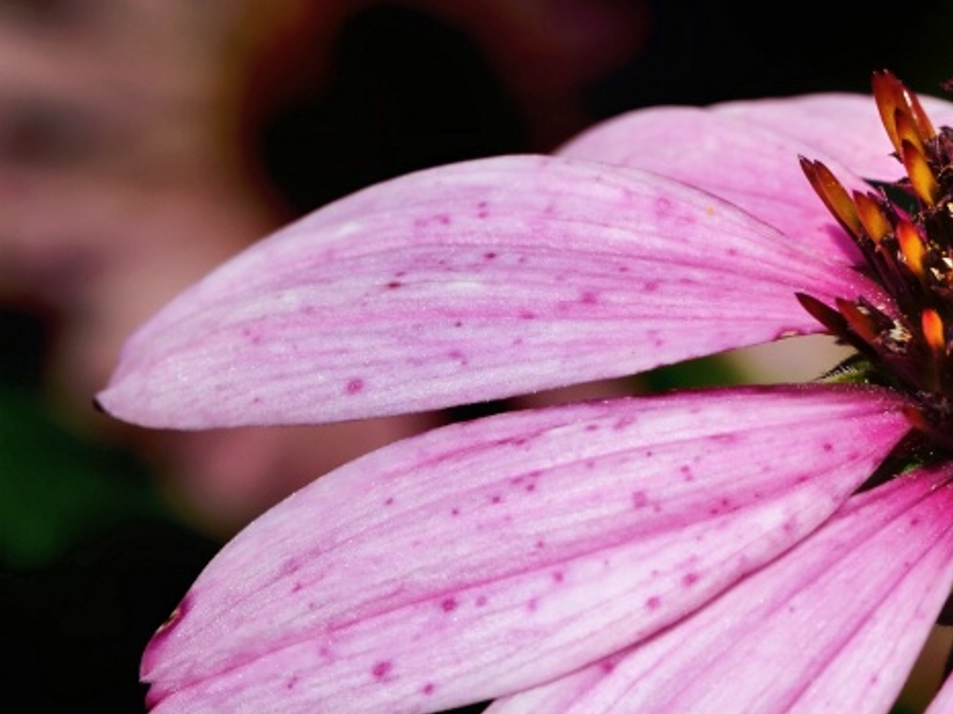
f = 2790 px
<question>gripper aperture needed for the drooping petal at [500, 559]?</question>
<answer>~0.4 in</answer>
<question>The drooping petal at [500, 559] — depth?</question>
<answer>~4.6 in</answer>
